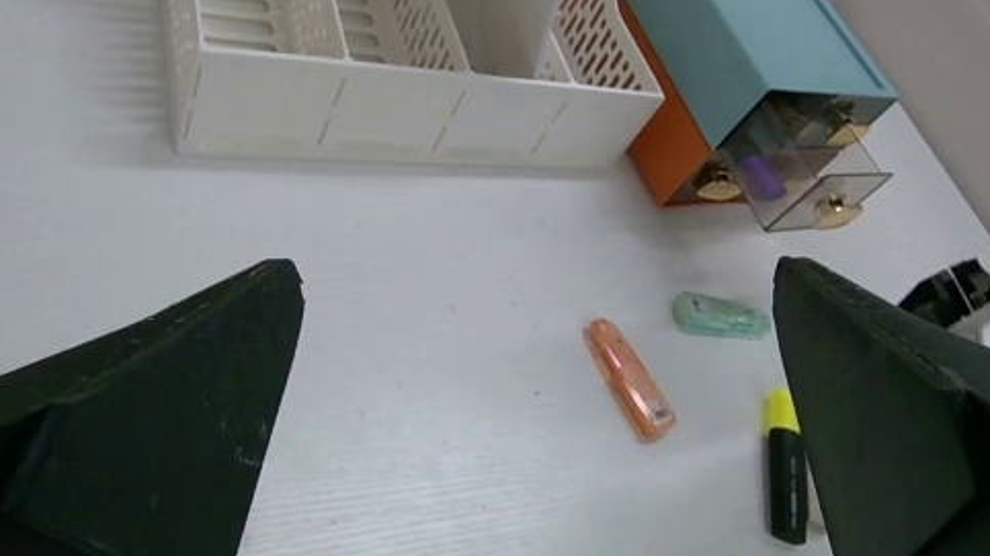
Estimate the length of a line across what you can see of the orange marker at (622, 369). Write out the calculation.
Actual span ≈ 8.5 cm
Edges: (592, 322), (663, 435)
Span in pixels = √((663 − 592)² + (435 − 322)²) = 133 px
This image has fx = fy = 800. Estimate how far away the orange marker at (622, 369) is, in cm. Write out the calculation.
Depth = focal length × actual span / span in pixels = 800 × 8.5 / 133 = 51.1 cm
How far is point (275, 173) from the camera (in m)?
0.503
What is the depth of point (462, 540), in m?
0.416
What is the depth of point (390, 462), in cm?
42.4
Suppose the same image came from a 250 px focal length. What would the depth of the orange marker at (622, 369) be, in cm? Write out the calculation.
Depth = focal length × actual span / span in pixels = 250 × 8.5 / 133 = 16.0 cm
